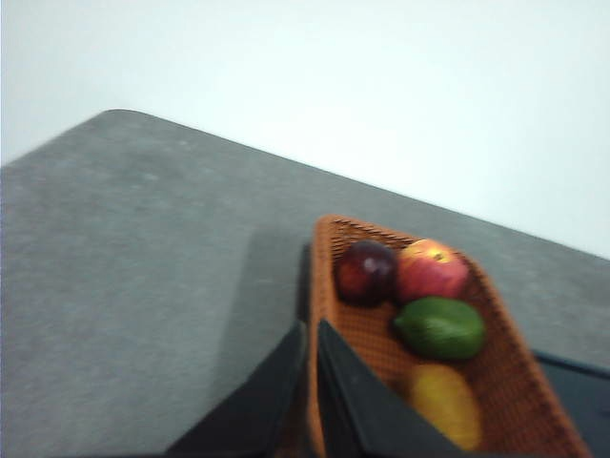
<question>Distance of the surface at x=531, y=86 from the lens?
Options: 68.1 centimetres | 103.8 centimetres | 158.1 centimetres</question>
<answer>68.1 centimetres</answer>
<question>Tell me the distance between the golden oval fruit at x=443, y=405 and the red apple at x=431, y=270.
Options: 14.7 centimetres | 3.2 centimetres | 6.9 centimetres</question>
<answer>14.7 centimetres</answer>
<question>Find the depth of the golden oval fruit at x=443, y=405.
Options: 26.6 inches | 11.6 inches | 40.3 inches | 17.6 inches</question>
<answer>11.6 inches</answer>
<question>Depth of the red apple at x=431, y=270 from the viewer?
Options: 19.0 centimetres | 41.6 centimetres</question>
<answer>41.6 centimetres</answer>
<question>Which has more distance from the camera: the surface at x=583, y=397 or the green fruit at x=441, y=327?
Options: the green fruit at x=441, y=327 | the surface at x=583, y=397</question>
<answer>the surface at x=583, y=397</answer>
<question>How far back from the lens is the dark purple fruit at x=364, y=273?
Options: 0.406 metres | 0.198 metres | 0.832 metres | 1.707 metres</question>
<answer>0.406 metres</answer>
